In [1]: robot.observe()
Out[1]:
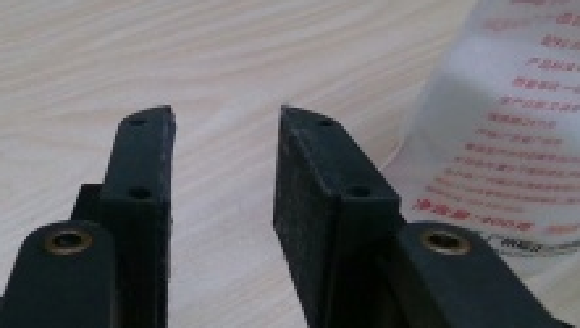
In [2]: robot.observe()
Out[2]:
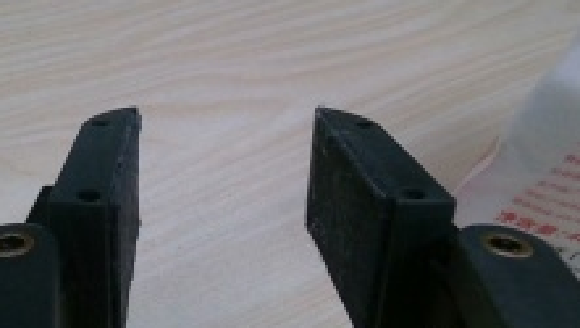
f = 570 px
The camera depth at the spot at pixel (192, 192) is 206 millimeters.
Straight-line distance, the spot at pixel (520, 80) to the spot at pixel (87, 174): 264 millimeters.
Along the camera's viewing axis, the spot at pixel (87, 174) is 82 millimeters out.
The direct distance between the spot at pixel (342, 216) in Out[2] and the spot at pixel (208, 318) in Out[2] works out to 96 millimeters.
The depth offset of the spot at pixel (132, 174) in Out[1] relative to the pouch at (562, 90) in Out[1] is -61 millimeters.
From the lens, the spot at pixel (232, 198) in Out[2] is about 209 millimeters away.
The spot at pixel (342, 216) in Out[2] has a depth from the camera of 98 millimeters.
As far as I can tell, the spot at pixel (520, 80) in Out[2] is 301 millimeters from the camera.
